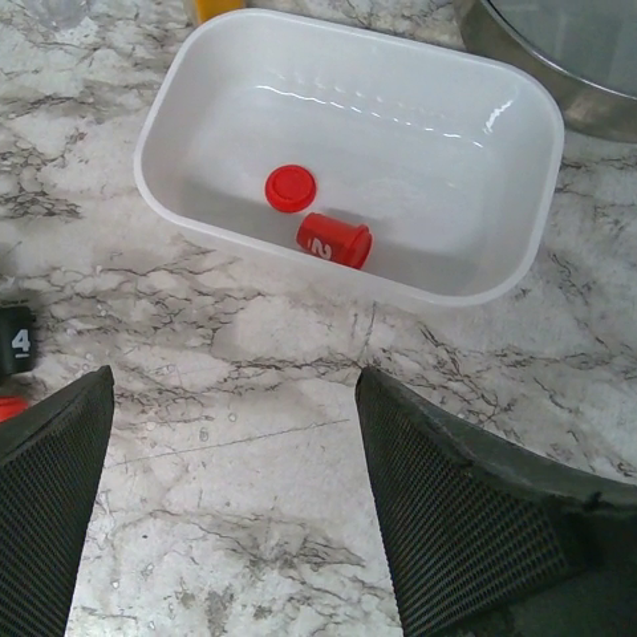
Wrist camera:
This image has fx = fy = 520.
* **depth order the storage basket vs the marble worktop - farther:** storage basket
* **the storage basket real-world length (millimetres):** 245
